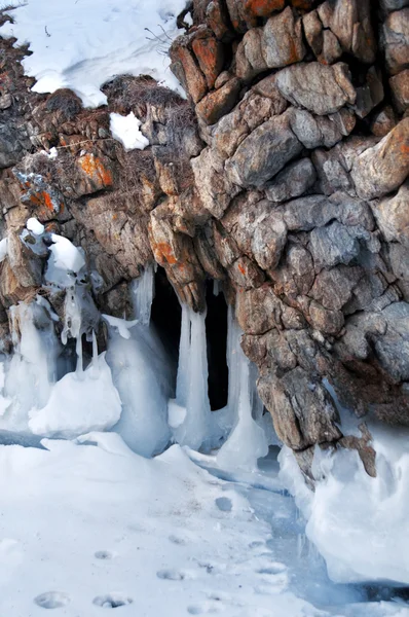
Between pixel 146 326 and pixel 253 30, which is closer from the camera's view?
pixel 253 30

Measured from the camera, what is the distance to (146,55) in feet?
33.7

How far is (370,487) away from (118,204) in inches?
273

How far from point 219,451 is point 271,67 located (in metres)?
6.39

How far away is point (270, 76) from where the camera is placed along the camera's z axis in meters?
6.38

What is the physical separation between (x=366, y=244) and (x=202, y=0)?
4908 mm

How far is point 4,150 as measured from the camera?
10133 millimetres

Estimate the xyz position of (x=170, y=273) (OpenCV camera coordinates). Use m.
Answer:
(-0.67, -0.69, 9.08)

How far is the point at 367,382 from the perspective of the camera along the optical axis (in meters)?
6.56

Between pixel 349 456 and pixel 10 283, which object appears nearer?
pixel 349 456

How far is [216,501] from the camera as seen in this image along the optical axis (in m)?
7.30

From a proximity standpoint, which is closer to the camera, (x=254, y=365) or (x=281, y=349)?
(x=281, y=349)

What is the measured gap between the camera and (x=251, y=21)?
616 cm

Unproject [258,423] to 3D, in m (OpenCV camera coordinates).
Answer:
(1.01, 2.15, 8.78)

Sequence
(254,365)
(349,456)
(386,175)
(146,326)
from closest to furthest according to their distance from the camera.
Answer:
(386,175)
(349,456)
(254,365)
(146,326)

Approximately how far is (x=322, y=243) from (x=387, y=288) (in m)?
1.03

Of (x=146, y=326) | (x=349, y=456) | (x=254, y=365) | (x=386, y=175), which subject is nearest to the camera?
(x=386, y=175)

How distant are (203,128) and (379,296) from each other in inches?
148

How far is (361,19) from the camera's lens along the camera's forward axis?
530cm

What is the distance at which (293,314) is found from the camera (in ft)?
22.6

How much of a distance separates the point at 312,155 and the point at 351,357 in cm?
280

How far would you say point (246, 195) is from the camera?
23.1ft

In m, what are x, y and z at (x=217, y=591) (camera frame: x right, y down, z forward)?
(0.14, 3.11, 5.13)
